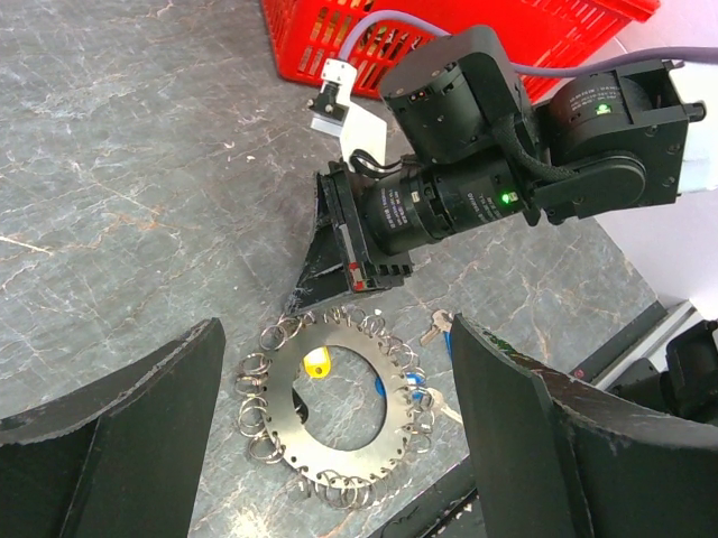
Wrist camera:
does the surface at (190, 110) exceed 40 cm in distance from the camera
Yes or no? Yes.
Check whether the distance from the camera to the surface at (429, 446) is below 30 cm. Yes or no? No.
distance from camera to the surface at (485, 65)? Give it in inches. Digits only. 10.1
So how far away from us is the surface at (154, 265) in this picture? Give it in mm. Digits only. 385
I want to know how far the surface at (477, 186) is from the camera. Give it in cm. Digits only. 30.5
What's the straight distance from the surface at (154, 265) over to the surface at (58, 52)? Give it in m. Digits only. 0.250
